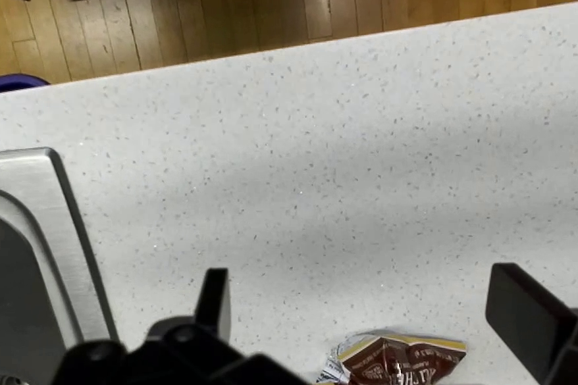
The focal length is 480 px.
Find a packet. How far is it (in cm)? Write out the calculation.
Position in the image: (382, 359)
Edge pixels: (325, 365), (465, 354)
Size in the image = sqrt((465 - 325)^2 + (365 - 354)^2) = 140 px
Physical size ≈ 11.6 cm
Depth = focal length * physical size / size in the image = 480 * 11.6 / 140 = 39.8 cm
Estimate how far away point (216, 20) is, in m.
1.16
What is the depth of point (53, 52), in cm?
118.5
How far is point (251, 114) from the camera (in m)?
0.35
